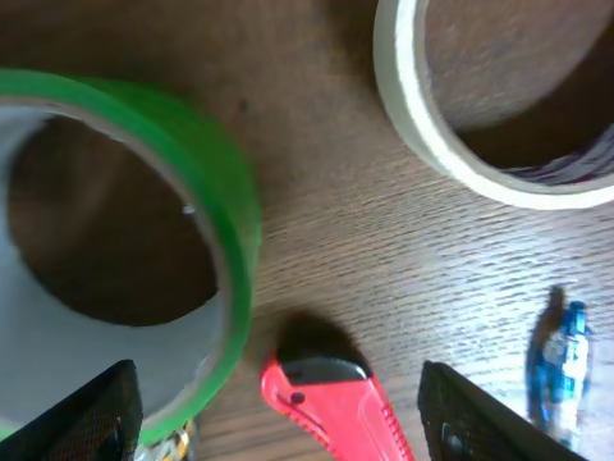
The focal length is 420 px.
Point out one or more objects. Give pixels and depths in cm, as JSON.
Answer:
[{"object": "green tape roll", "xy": [69, 243], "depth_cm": 13.2}, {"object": "red box cutter", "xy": [338, 407], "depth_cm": 14.1}, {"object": "white tape roll", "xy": [517, 128], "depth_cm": 12.9}]

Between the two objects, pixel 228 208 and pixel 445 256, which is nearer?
pixel 228 208

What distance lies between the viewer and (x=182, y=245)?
0.135 meters

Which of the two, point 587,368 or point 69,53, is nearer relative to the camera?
point 69,53

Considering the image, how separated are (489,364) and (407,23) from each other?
0.123m

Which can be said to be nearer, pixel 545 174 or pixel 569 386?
pixel 545 174

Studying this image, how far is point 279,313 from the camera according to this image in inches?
5.73

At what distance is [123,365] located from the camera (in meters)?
0.085

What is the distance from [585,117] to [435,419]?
4.00 inches

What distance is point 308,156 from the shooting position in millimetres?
129

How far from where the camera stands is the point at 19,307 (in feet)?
0.402

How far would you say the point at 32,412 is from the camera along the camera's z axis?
99mm

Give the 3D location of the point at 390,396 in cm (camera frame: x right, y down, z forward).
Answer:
(3.2, 6.3, 16.0)

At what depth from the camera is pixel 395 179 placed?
0.133 meters

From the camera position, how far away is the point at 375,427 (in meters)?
0.146

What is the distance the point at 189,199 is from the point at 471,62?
93mm

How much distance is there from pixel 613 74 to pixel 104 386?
15.6 cm

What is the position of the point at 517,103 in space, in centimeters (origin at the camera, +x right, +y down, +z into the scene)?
(6.3, -3.8, 12.7)
